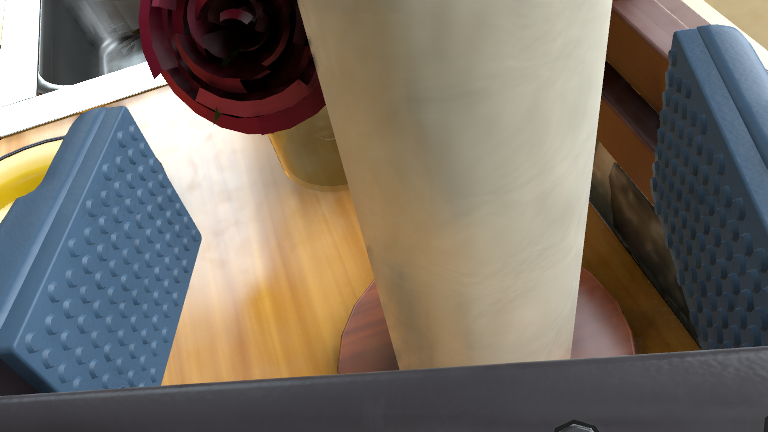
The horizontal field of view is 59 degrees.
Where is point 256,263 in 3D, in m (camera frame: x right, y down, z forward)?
(-0.086, 0.032, 0.461)

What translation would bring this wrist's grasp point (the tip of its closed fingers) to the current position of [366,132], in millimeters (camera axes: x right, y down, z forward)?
(-8, -12, 74)

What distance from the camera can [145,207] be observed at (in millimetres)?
128

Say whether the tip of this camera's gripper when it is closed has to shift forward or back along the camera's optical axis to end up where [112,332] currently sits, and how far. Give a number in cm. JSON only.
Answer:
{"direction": "back", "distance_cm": 1.8}

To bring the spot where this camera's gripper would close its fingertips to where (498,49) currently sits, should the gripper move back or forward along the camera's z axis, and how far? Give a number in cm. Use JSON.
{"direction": "forward", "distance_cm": 4.0}

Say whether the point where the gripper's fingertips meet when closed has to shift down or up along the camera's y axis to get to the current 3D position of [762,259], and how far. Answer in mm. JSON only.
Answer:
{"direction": "down", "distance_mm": 18}

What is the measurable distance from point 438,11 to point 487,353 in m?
0.166

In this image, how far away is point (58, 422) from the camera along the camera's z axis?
0.072m

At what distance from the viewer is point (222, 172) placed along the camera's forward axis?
52.4 centimetres

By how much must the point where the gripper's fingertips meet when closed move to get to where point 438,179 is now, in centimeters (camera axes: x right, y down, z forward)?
(1.3, 0.2, 7.6)

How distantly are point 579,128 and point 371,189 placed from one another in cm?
6.9

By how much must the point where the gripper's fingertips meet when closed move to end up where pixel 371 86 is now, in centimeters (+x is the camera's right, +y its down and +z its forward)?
(-0.7, -2.3, 5.7)

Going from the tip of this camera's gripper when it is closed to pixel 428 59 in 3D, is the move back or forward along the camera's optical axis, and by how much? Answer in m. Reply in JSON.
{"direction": "forward", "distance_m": 0.042}

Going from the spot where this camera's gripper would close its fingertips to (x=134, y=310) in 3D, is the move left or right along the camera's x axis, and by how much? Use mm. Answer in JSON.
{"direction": "left", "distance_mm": 47}

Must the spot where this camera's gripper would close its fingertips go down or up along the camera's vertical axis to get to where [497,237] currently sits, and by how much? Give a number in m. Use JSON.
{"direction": "down", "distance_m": 0.020}

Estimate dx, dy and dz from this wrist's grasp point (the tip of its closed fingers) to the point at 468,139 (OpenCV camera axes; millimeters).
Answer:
(21, -9, 62)

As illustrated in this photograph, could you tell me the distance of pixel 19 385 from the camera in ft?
0.309

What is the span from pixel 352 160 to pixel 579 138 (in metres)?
0.073

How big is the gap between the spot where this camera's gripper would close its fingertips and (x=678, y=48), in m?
0.051

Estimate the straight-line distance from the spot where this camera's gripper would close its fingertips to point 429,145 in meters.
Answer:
0.067
